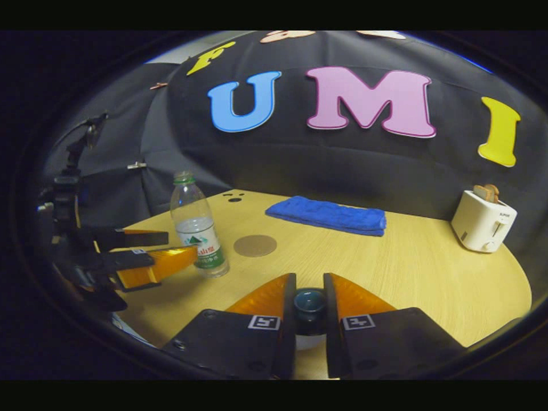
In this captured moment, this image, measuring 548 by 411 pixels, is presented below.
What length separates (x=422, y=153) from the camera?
407mm

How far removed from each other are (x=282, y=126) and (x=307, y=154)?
148mm

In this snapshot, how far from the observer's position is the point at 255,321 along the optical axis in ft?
0.223

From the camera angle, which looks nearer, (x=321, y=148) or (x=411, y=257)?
(x=411, y=257)

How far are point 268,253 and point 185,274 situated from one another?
0.195 m

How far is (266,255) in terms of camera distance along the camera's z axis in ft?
1.292

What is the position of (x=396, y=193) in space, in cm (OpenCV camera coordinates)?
(41.2, -5.1, 51.9)

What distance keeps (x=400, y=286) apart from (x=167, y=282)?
1.502ft

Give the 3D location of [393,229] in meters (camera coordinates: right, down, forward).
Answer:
(0.353, 0.081, 0.456)

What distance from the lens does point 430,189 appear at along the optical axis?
44.3 cm

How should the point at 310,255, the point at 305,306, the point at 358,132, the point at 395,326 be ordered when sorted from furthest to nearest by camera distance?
the point at 358,132
the point at 310,255
the point at 305,306
the point at 395,326

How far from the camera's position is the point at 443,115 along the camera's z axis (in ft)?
1.003

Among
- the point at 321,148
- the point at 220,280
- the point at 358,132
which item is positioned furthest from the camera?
the point at 321,148

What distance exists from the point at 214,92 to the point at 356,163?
70.0 cm

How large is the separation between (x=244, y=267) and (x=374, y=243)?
1.056ft

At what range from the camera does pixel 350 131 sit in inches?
19.69

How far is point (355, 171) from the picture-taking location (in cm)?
55.7

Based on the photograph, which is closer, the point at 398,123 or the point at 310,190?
the point at 398,123

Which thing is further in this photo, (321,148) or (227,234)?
(321,148)

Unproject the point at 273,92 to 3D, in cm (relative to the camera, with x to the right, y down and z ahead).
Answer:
(-2.7, -46.4, 54.6)

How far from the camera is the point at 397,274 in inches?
10.93

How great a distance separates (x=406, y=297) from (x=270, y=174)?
649 mm

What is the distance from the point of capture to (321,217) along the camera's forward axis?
1.774 feet
